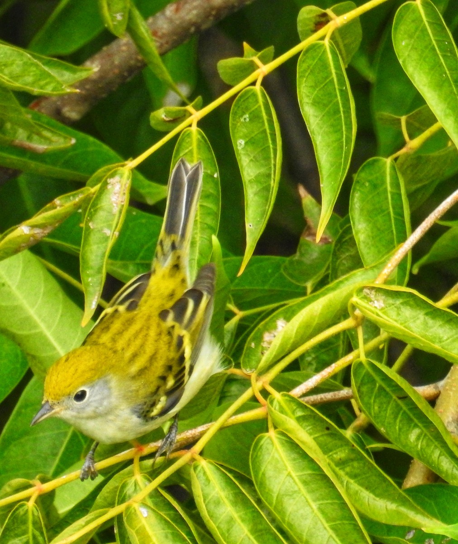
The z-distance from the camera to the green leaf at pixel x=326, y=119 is 340 millimetres.
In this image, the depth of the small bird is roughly 444 millimetres.
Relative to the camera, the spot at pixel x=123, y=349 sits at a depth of 443 millimetres.
